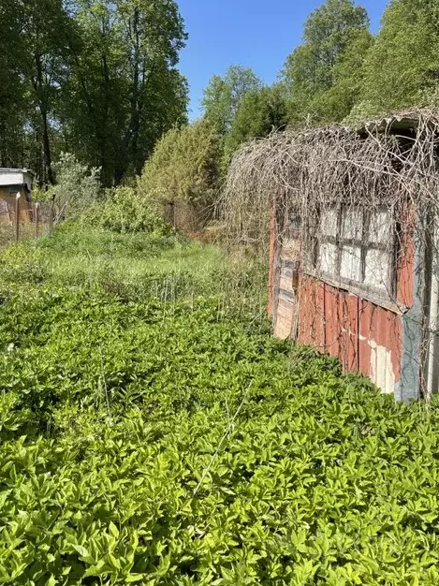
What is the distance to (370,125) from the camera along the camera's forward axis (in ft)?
12.6

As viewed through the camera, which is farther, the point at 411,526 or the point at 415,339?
the point at 415,339

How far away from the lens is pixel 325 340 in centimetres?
536

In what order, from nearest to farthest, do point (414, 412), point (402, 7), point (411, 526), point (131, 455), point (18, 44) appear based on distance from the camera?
point (411, 526), point (131, 455), point (414, 412), point (402, 7), point (18, 44)

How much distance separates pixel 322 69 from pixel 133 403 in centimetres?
3888

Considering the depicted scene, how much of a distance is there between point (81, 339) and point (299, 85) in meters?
37.9

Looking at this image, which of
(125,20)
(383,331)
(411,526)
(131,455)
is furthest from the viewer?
(125,20)

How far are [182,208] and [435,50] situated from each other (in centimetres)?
1333

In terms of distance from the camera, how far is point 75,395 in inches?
153

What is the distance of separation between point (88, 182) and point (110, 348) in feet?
59.8

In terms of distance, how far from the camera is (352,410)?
11.6ft

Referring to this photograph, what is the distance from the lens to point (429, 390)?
3948mm

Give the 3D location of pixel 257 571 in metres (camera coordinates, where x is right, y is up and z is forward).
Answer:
(0.16, -1.14, 1.95)

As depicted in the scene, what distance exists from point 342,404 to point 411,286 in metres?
1.16

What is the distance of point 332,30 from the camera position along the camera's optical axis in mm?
37614

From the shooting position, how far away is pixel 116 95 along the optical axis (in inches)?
1395

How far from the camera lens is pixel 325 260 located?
212 inches

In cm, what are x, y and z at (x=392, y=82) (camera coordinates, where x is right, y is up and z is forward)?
(795, 967, 2141)

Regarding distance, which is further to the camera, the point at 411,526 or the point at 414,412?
the point at 414,412

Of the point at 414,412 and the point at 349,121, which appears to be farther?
the point at 349,121

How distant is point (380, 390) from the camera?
4.33 m

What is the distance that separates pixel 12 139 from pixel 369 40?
2668 centimetres

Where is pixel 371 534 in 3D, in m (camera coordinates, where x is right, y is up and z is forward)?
(0.68, -1.09, 2.16)
